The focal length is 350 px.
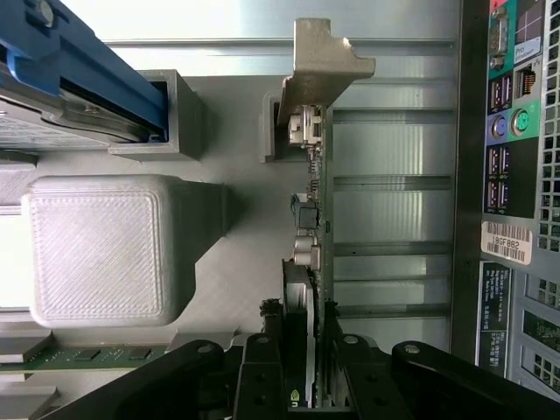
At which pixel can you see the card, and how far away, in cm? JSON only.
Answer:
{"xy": [318, 174], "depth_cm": 13.6}

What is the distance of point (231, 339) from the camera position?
0.649 feet

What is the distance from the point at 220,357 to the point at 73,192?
0.063 m

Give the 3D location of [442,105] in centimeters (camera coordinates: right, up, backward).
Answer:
(9.6, 6.4, -20.1)

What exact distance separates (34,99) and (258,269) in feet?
0.471

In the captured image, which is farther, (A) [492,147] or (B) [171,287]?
(A) [492,147]

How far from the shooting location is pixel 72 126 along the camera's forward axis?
0.382ft

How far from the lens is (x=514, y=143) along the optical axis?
0.166 meters

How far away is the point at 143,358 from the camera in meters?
0.189

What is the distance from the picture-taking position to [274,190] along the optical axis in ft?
0.661

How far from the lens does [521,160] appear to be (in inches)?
6.38

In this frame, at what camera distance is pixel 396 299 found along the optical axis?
0.697ft

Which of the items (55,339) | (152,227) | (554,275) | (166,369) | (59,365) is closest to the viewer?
(152,227)

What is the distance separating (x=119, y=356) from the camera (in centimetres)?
19.2

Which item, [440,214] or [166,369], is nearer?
[166,369]

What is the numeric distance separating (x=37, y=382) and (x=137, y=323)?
0.205m

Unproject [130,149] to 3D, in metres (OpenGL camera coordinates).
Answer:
(-0.069, 0.030, -0.159)

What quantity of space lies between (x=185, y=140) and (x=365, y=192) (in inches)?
4.23
